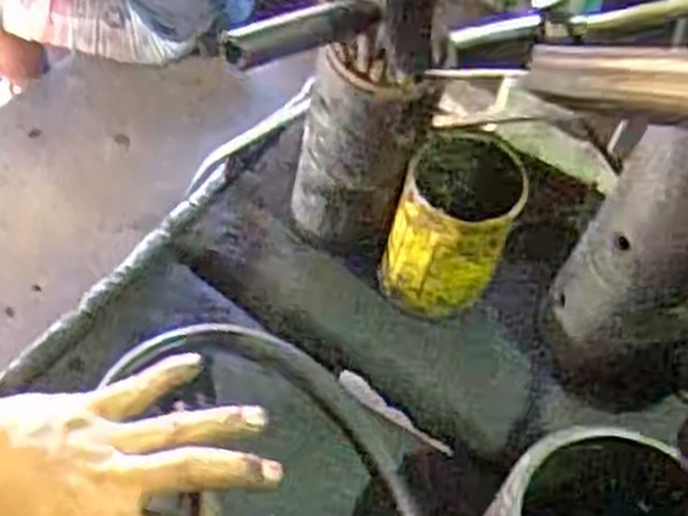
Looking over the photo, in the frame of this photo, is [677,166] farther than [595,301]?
No

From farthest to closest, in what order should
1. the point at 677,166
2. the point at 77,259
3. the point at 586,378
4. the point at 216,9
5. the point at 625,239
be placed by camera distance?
the point at 216,9 > the point at 77,259 > the point at 586,378 > the point at 625,239 > the point at 677,166

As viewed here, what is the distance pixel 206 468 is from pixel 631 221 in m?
0.285

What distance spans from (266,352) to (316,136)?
145 millimetres

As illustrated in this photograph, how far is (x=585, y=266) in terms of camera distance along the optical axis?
2.036 feet

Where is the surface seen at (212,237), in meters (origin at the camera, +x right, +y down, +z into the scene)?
(-0.095, -0.015, 0.689)

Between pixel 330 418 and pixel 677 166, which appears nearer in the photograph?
pixel 677 166

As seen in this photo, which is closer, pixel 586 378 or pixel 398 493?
pixel 398 493

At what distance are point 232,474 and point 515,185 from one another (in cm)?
27.2

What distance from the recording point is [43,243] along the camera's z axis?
1.503 meters

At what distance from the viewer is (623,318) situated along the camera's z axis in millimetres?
631

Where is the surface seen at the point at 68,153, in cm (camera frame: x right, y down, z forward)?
(-49.1, -18.7, 166.8)

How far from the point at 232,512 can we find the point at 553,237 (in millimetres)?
346

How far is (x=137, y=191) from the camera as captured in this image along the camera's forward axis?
1.605m

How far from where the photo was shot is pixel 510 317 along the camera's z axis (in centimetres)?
66.9

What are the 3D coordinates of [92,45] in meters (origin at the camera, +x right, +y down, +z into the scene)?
(-0.427, -0.362, 1.607)

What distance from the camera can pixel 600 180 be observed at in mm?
739

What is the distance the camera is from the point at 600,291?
2.057 feet

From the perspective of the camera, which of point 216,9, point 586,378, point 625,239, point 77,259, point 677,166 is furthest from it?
point 216,9

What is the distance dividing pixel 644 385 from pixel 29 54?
4.362 ft

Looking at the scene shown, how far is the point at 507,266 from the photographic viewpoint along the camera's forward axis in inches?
31.86

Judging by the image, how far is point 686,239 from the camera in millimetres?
568
